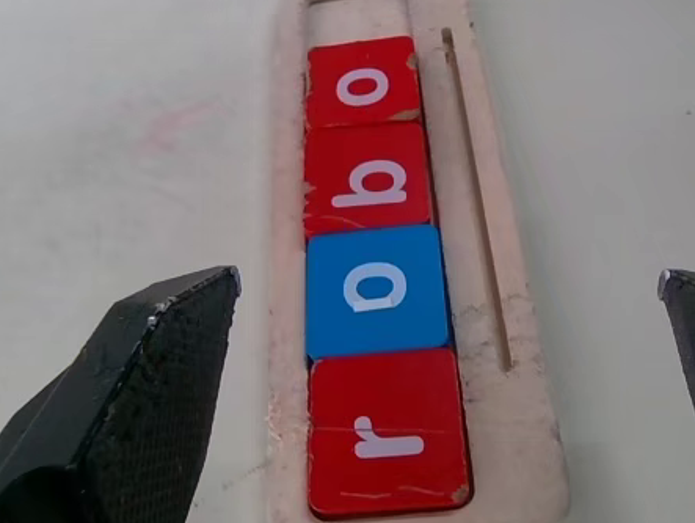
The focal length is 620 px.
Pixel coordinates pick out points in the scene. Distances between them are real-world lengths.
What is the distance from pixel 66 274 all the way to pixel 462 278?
10.3cm

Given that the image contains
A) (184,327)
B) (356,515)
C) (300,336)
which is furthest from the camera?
(300,336)

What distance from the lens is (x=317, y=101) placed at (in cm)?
17.4

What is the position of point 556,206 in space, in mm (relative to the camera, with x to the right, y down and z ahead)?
(53, -14, 155)

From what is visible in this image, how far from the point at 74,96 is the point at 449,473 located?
0.159 meters

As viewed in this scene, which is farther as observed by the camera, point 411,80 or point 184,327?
point 411,80

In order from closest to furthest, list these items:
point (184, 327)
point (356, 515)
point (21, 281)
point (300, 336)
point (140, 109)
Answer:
1. point (184, 327)
2. point (356, 515)
3. point (300, 336)
4. point (21, 281)
5. point (140, 109)

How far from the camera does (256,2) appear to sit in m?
0.205

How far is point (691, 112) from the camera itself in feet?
0.535

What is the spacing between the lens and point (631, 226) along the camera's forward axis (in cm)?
14.9

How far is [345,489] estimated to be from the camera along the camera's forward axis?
0.402 ft

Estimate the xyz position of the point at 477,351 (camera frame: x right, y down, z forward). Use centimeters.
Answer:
(2.9, 2.0, 13.5)

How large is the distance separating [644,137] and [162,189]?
0.133 meters

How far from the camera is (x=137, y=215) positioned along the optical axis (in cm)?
17.3

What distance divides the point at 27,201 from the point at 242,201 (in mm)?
63

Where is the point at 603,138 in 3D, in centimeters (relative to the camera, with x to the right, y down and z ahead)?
(7.0, -3.3, 16.3)

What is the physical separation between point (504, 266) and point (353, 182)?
0.142 feet

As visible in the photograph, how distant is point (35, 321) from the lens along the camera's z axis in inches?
6.40

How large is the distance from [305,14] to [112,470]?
0.549 feet

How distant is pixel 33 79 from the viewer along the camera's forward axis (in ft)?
0.660

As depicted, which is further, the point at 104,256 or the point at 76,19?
the point at 76,19

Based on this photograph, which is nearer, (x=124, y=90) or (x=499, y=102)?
(x=499, y=102)

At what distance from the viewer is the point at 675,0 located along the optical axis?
0.183 metres
